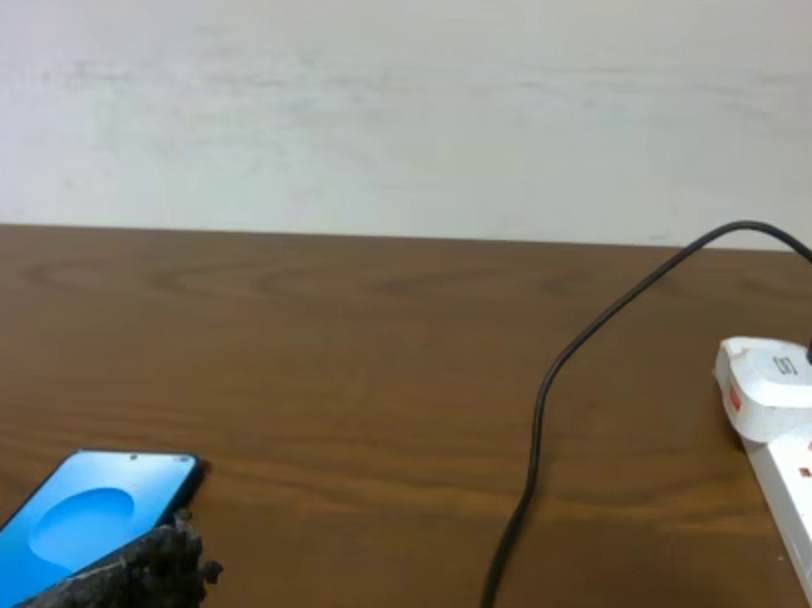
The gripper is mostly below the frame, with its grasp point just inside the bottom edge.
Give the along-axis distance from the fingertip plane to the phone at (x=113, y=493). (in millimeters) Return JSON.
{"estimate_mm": 186}
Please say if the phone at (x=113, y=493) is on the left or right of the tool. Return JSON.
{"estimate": "left"}
